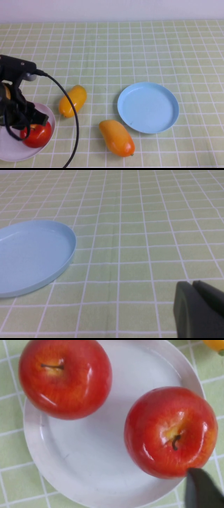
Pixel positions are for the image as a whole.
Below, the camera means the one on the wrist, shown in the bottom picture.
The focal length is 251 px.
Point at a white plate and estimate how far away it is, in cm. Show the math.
Position in the image: (99, 469)
Endpoints: (57, 490), (182, 353)
Size in the image = sqrt((182 - 57)**2 + (490 - 353)**2) = 185 px
Physical size ~ 18.7 cm
Distance = focal length * physical size / size in the image = 251 * 18.7 / 185 = 25.4 cm
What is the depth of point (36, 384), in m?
0.205
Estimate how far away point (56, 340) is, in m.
0.201
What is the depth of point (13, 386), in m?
0.289
